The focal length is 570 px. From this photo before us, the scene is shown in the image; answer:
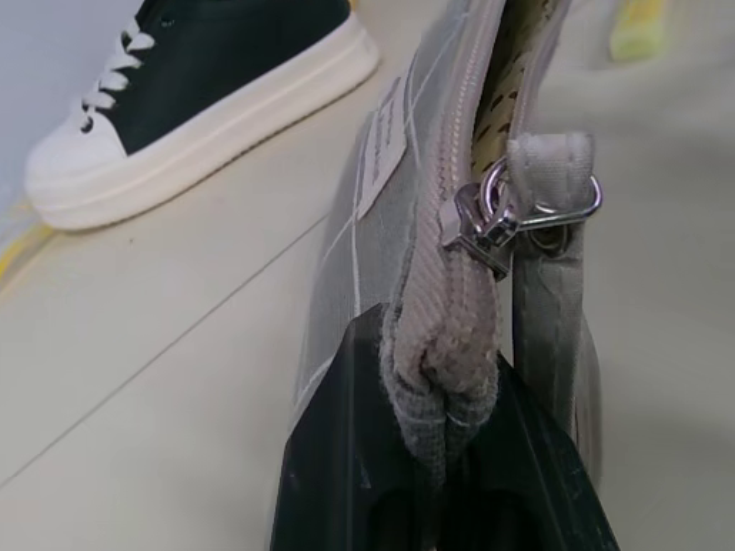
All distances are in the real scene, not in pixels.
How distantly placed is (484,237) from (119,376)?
0.678 ft

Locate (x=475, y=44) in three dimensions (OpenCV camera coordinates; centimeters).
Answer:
(1.8, -3.9, 9.4)

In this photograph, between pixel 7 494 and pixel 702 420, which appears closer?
pixel 702 420

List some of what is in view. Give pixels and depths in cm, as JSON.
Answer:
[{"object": "small white label", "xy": [381, 154], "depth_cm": 13.6}]

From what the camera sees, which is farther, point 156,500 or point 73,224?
point 73,224

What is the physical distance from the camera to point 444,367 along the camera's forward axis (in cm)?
6.1

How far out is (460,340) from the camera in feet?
0.202

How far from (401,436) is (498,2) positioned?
0.079 metres

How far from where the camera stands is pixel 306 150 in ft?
1.090

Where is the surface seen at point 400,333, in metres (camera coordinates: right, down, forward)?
(0.004, 0.007, 0.066)

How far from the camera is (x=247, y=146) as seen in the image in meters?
0.363

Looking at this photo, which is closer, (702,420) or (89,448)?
(702,420)

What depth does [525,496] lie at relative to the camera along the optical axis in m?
0.058

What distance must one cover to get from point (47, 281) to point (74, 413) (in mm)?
150

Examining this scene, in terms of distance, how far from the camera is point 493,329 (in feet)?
0.209

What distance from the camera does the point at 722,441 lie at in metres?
0.118

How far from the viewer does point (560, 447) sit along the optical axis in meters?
0.062

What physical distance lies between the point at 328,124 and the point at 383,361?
0.982 ft
